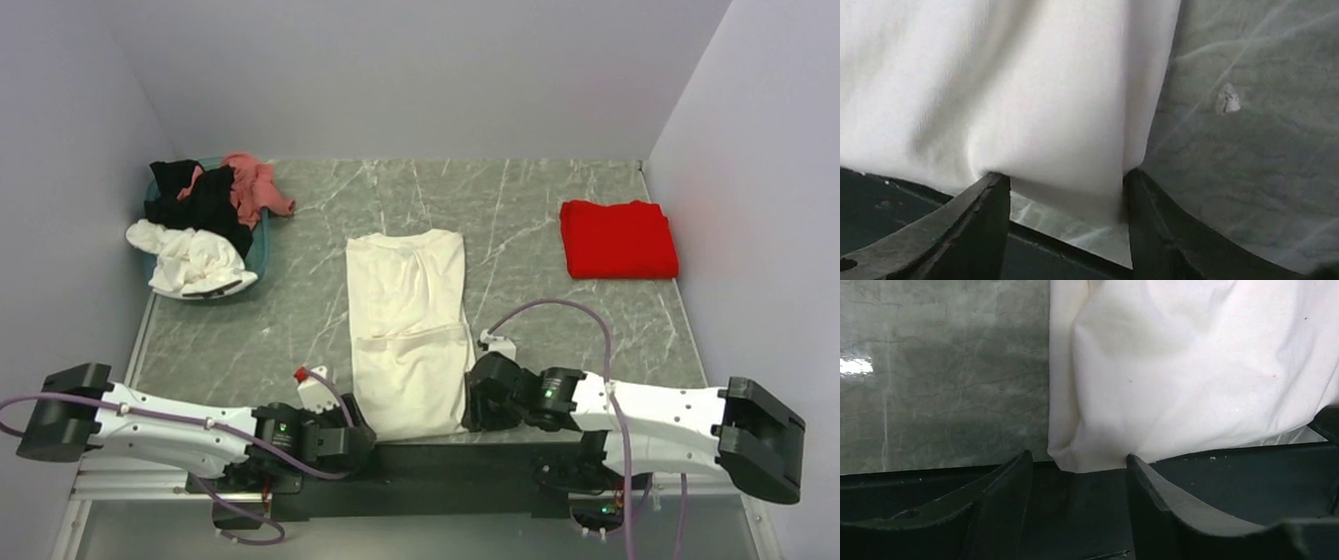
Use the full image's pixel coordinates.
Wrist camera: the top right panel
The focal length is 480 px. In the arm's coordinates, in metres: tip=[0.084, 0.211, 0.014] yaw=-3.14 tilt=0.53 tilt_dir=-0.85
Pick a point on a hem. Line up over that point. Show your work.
Hem: at (1062, 163)
Spot straight below the gripper: (1067, 183)
Offset right in the picture ≈ 0.001 m
Offset up in the picture ≈ 0.010 m
Picture right, in the arm's axes = (cos(yaw), sin(yaw)) = (cos(-3.14), sin(-3.14)) = (-1.000, -0.002)
Picture up, in the arm's axes = (-sin(yaw), cos(yaw)) = (0.002, -1.000)
Move = offset right × picture right + offset up × picture up = 0.001 × (-1.000, -0.002) + 0.010 × (0.002, -1.000) = (-0.001, -0.010) m
New position = tip + move = (0.084, 0.211) + (-0.001, -0.010) = (0.083, 0.201) m
Distance to move = √((-0.001)² + (-0.010)²) = 0.010 m
Lined up already (within 0.02 m)? 0.010 < 0.02, so yes
